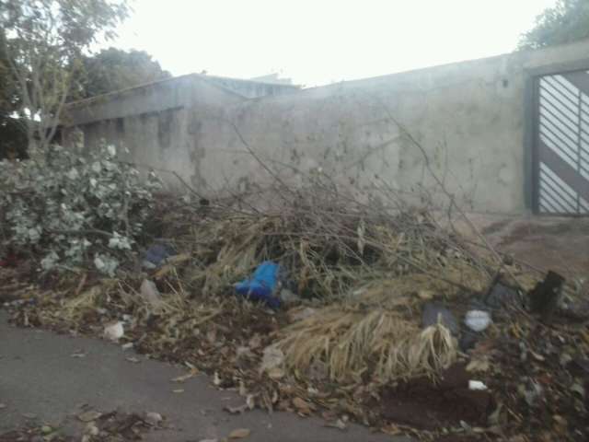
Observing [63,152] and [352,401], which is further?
[63,152]

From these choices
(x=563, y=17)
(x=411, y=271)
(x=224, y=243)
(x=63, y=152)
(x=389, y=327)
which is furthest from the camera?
(x=563, y=17)

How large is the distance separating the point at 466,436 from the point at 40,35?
885 centimetres

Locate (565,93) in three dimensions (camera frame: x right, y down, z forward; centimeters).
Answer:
(252, -118, 533)

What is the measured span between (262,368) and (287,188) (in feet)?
7.53

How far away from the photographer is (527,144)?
5504 millimetres

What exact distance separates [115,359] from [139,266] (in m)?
1.93

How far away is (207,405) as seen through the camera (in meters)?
3.53

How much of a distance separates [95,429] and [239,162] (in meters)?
5.35

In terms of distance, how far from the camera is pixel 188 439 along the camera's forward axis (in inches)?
122

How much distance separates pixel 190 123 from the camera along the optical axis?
29.3 feet

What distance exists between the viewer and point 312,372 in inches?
153

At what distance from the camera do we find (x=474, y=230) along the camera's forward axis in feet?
16.0

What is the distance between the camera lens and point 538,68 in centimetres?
541

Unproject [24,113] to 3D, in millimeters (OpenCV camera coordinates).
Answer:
(-4619, -1833, 9812)

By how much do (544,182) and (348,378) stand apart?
9.83 ft

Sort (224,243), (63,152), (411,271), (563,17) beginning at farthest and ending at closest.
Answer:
1. (563,17)
2. (63,152)
3. (224,243)
4. (411,271)

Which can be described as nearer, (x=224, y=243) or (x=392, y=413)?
(x=392, y=413)

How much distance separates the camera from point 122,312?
5.32 m

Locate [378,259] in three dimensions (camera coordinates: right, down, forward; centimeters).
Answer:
(76, 34, 518)

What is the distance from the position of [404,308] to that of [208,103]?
5.46 m

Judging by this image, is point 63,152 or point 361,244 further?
point 63,152

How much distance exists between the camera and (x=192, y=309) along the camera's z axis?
5062mm
